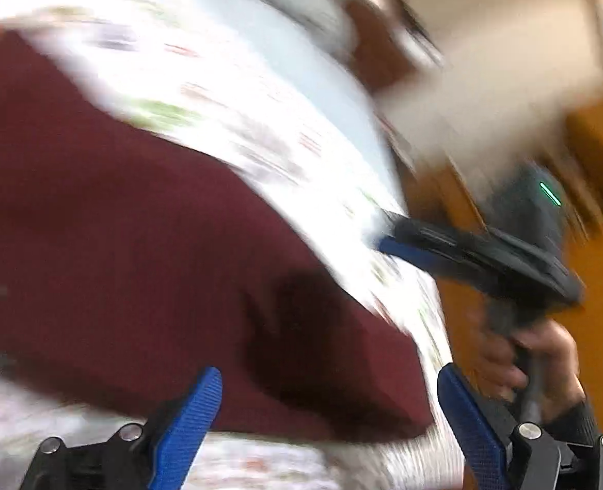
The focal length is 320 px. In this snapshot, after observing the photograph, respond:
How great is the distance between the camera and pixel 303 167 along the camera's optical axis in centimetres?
47.9

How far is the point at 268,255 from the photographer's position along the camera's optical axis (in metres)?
0.275

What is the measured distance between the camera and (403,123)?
2105mm

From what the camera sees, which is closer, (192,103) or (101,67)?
(101,67)

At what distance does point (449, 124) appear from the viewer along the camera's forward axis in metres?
2.107

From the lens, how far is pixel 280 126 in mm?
488

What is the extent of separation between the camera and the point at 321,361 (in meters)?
0.265

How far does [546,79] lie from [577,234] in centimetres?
123.6

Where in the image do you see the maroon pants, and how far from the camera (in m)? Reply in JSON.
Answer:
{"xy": [113, 239], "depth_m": 0.161}

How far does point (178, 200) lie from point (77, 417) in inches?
6.19

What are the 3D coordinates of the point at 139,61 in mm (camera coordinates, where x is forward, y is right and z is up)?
(269, -177, 202)

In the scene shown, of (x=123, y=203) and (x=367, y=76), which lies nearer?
(x=123, y=203)

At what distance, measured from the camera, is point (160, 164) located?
8.48 inches

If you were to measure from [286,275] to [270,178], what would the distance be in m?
0.147

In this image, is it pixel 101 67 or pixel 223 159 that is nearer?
pixel 101 67

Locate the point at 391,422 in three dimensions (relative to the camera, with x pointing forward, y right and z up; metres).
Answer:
(0.308, 0.099, -0.198)

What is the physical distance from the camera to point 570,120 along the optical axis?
1794 mm

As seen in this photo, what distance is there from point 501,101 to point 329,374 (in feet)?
8.349
